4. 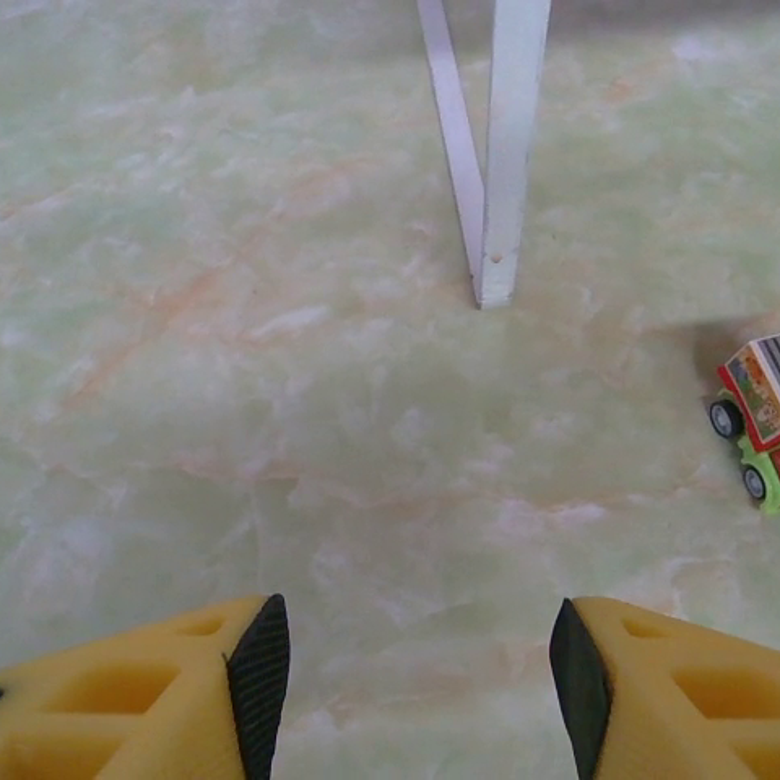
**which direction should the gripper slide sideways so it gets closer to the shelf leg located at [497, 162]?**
right

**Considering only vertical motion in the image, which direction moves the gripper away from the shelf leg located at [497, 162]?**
down

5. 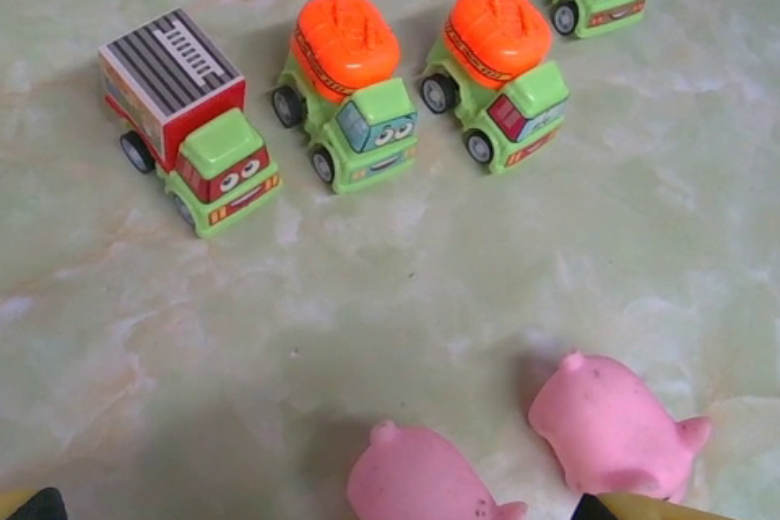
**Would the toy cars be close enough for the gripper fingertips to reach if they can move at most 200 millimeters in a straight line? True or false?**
true

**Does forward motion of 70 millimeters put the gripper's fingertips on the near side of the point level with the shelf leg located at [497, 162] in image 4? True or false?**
true

